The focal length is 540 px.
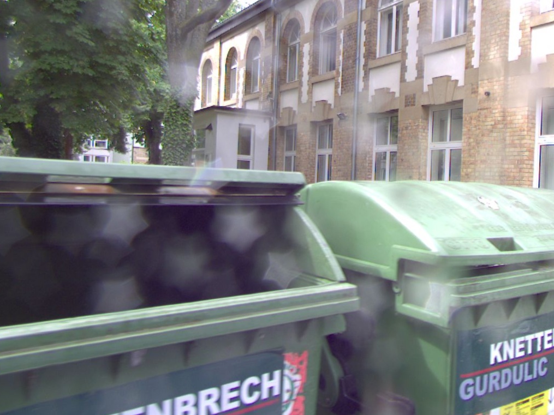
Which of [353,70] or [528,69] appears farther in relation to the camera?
[353,70]

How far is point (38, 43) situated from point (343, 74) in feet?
24.9

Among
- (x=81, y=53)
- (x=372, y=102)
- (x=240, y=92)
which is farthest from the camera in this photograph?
(x=240, y=92)

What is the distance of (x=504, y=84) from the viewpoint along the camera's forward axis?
33.3 feet

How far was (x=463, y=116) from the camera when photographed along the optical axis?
11024 mm

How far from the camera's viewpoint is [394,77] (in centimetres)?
1310

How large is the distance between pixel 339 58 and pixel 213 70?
31.6 feet

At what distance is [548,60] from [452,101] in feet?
10.1

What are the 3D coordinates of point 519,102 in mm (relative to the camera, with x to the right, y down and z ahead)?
(4633, -1917, 9846)

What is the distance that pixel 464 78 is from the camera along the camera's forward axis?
1103cm

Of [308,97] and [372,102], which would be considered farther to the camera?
[308,97]

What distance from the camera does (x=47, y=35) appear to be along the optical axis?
12646 mm

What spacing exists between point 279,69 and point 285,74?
81 cm

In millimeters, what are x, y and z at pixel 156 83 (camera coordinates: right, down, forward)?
(-8265, -8272, 37520)

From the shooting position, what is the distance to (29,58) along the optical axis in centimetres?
1292

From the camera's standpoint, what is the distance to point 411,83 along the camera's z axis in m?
12.5

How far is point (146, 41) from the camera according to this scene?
14119mm

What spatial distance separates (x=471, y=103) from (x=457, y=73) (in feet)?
2.65

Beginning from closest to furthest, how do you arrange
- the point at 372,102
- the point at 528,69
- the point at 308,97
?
the point at 528,69, the point at 372,102, the point at 308,97

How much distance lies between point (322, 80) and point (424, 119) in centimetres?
452

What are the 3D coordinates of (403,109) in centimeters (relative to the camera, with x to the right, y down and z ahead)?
(306, -227, 1272)

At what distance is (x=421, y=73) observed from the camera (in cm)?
1225

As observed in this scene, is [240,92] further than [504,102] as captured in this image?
Yes
